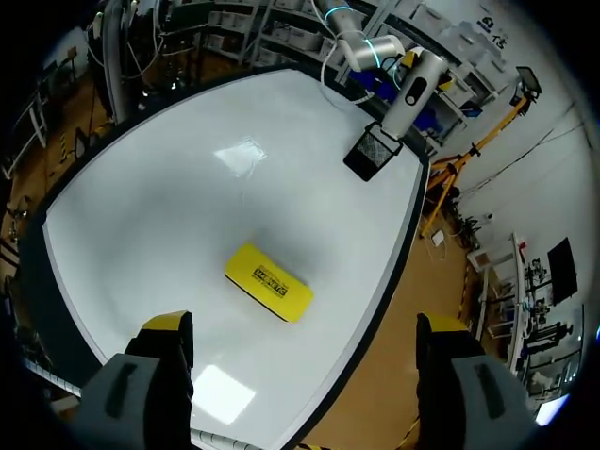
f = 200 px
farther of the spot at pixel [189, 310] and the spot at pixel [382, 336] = The spot at pixel [382, 336]
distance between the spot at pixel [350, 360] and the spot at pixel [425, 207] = 75.4 inches
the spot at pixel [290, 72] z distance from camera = 21.9 inches
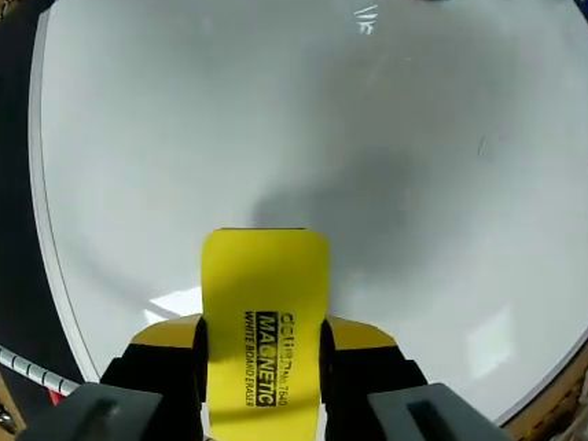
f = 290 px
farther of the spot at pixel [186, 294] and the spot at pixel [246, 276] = The spot at pixel [186, 294]
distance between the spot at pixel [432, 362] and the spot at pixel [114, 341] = 8.9 inches
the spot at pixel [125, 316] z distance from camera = 6.5 inches
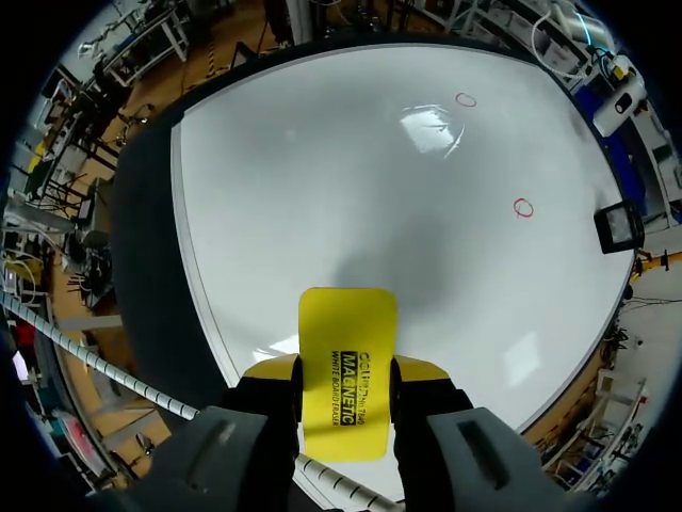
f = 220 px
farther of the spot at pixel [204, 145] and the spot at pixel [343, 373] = The spot at pixel [204, 145]
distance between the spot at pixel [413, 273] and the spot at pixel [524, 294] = 5.3 inches
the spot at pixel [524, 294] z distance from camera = 7.2 inches
